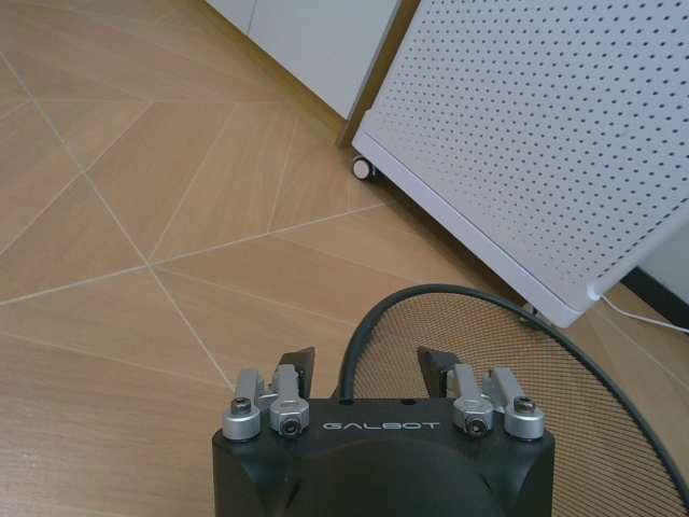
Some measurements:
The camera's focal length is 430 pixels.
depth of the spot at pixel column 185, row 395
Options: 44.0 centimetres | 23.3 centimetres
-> 44.0 centimetres
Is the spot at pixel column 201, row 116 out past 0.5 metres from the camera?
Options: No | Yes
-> Yes
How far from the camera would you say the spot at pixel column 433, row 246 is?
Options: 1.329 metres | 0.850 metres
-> 0.850 metres
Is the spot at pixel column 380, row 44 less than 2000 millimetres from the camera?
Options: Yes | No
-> Yes
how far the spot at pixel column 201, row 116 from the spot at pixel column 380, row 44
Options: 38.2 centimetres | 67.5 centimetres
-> 38.2 centimetres
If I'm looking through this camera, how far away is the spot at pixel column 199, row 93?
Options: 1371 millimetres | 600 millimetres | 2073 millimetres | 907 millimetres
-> 907 millimetres
